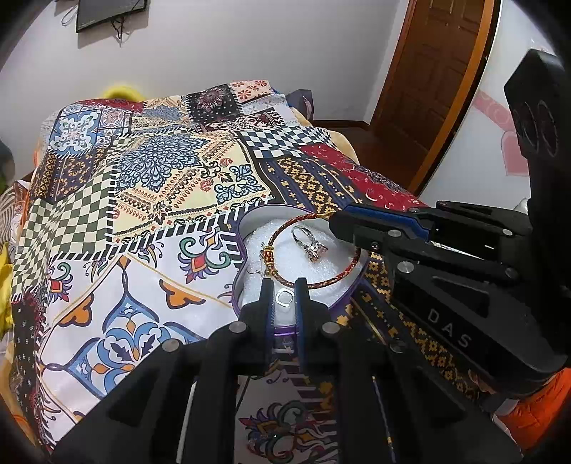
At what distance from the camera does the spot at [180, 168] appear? 21.8 centimeters
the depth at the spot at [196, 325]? 13.7 centimeters
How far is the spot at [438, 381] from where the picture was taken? 4.4 centimeters
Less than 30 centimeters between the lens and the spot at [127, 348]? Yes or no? yes
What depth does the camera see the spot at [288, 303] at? 12.4 centimeters
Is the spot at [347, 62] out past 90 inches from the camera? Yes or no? no
